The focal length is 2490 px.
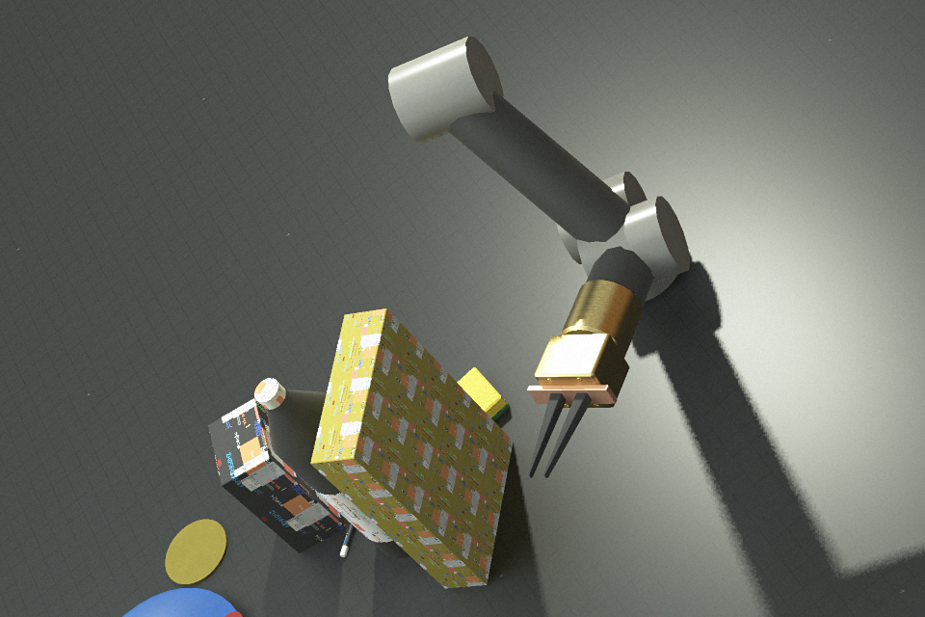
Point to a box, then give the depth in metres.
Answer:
(269, 480), 2.851 metres

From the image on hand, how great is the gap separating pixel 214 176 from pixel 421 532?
873mm

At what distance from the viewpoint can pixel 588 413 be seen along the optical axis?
285.6 centimetres

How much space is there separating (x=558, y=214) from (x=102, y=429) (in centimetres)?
96.0

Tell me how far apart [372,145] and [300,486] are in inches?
23.45

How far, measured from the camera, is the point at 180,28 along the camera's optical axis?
3.630 metres

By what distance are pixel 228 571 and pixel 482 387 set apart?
1.265 ft

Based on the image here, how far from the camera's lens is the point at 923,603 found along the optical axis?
250.5 cm

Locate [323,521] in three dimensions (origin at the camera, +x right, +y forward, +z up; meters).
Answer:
(-0.164, 2.925, -0.250)

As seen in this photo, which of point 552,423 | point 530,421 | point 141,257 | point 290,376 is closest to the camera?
point 552,423

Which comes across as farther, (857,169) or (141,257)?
(141,257)

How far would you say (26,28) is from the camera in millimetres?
3823

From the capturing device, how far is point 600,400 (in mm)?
2417

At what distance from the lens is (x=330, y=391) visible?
2655 millimetres

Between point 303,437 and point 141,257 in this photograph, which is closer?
point 303,437

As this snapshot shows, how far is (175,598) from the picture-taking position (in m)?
2.992

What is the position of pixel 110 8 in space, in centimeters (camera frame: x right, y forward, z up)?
(-53.0, 374.3, 45.2)

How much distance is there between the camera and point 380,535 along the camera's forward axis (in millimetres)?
2834
